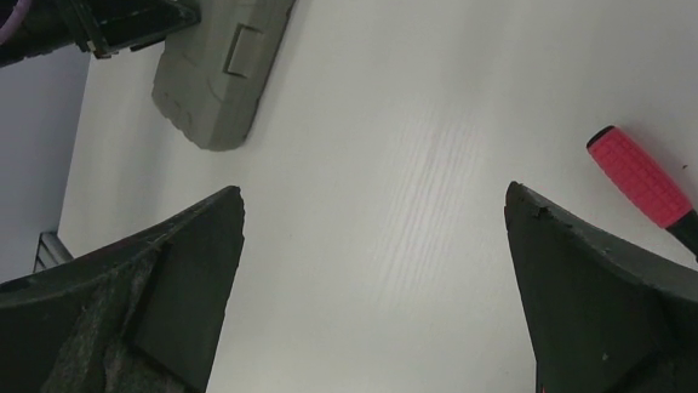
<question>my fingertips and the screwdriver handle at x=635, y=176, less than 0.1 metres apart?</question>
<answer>No</answer>
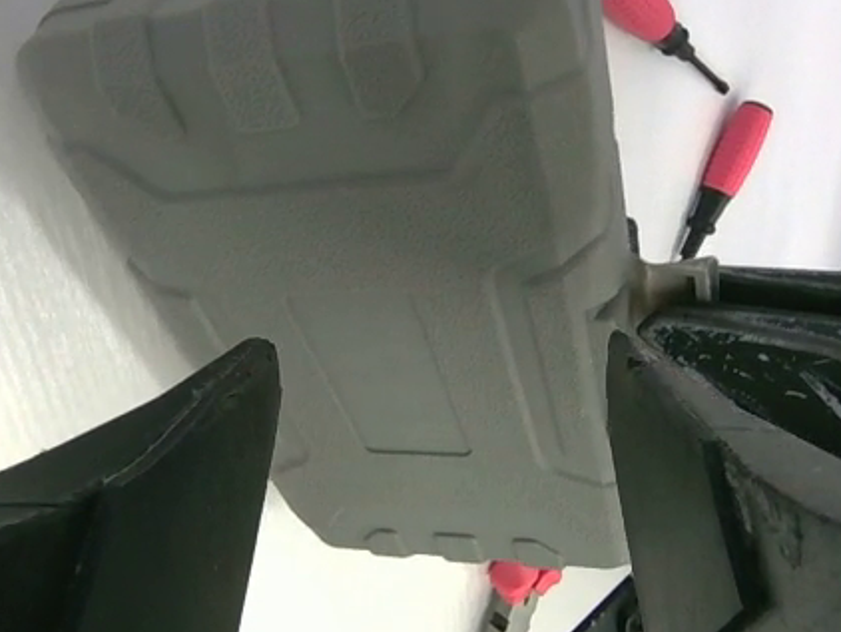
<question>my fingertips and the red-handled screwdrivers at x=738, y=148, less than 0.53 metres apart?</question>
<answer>Yes</answer>
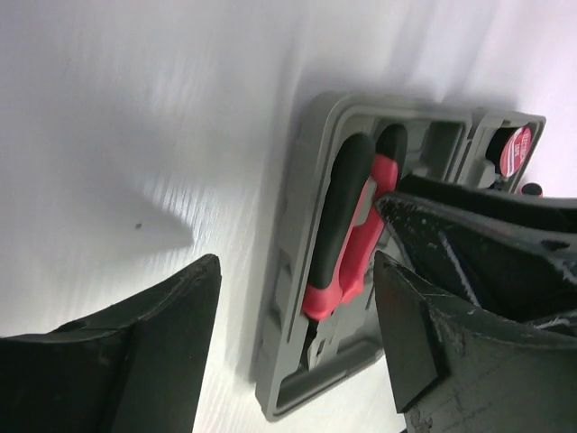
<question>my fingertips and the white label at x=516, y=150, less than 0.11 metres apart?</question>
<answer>No</answer>
